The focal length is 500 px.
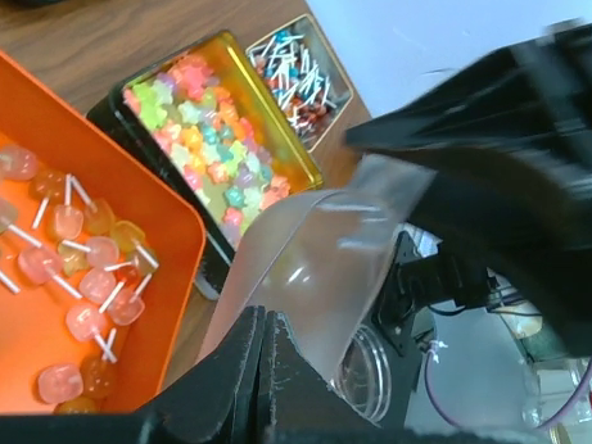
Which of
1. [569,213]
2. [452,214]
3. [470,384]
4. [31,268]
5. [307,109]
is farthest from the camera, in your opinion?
[470,384]

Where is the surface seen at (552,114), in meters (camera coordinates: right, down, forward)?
(0.082, -0.034, 0.160)

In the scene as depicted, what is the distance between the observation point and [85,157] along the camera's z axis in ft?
0.99

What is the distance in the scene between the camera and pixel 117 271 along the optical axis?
1.060 ft

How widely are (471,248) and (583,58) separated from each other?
0.08m

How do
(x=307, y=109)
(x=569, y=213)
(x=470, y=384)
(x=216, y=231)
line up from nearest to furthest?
(x=569, y=213)
(x=216, y=231)
(x=307, y=109)
(x=470, y=384)

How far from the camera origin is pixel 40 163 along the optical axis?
1.012 feet

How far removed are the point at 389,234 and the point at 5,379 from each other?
21.1 centimetres

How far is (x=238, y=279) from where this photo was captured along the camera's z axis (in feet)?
0.58

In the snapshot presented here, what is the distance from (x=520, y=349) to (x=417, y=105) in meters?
0.98

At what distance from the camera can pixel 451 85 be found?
0.21 metres

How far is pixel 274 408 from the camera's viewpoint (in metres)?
0.07

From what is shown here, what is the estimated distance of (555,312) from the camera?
168 millimetres

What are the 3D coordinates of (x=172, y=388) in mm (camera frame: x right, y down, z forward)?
(-21, 29, 85)

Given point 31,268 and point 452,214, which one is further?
point 31,268

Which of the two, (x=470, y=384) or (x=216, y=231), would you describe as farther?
(x=470, y=384)

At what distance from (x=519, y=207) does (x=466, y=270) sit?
1.341 ft

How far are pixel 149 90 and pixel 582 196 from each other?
0.34 metres

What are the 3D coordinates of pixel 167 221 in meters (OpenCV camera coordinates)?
(-0.085, 0.000, 0.333)

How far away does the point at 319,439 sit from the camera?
0.106 feet

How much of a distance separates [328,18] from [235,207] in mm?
487

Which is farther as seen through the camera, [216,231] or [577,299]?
[216,231]

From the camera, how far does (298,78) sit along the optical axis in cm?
60.4
